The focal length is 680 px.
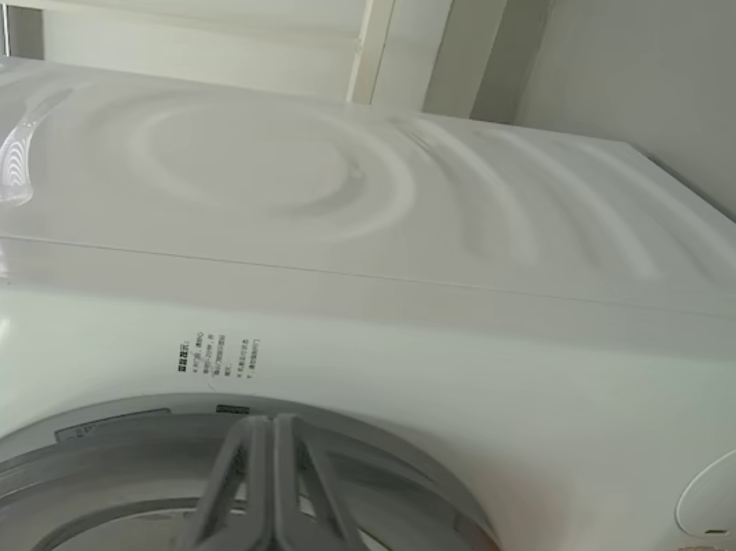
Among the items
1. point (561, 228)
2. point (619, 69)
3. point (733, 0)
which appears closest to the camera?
point (561, 228)

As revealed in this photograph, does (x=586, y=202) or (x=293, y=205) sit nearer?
(x=293, y=205)

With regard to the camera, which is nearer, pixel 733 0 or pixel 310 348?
pixel 310 348

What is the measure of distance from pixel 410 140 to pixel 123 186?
1.072 feet

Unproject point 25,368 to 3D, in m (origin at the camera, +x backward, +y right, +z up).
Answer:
(-0.372, -0.203, -0.053)

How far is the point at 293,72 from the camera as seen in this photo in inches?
51.31

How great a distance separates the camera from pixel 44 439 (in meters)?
0.382

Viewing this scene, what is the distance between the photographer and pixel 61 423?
38.7cm

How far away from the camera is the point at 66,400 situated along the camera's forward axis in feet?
1.270

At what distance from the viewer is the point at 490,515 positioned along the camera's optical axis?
48.6 centimetres

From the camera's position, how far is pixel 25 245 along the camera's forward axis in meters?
0.387

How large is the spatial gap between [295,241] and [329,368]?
10.3 cm

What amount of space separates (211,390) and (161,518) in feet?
0.383

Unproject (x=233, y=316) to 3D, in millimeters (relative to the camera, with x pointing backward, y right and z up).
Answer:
(-379, -77, -23)

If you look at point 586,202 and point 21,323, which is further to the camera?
point 586,202

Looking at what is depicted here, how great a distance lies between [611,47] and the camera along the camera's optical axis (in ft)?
3.154

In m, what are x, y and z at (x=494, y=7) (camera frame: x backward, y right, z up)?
(-1.164, 0.186, 0.409)

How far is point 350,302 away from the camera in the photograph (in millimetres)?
405

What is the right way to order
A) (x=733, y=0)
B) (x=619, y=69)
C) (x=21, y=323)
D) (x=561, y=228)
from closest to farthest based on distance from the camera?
1. (x=21, y=323)
2. (x=561, y=228)
3. (x=733, y=0)
4. (x=619, y=69)

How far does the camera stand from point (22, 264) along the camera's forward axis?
0.368 metres

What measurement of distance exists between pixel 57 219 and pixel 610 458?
40.2 cm

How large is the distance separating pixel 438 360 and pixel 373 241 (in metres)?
0.111

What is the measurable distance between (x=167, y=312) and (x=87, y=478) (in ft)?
0.386
